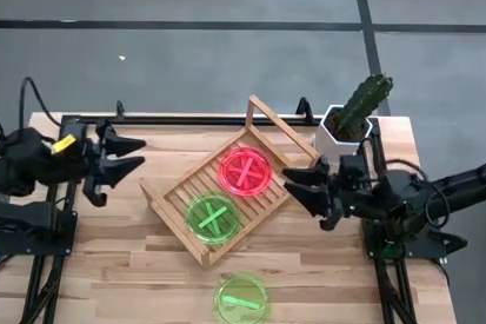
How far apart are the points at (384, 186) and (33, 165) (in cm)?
60.8
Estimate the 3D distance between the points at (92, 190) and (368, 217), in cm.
51.0
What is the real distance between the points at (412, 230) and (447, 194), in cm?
18.8
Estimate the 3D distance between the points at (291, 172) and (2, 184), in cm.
53.8
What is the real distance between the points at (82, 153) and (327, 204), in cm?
43.7
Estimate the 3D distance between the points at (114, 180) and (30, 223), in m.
0.341
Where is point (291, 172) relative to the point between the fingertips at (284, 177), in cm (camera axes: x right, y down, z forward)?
1.7, -0.9, 1.8
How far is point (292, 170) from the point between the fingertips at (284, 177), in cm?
2.8
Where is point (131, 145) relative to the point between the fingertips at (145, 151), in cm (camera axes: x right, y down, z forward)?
-2.9, -1.2, 1.5
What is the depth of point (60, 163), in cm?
67.3
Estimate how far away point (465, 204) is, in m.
0.810
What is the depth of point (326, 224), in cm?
65.0
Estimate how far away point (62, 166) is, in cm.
66.5
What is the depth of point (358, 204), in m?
0.702
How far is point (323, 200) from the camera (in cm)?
66.7
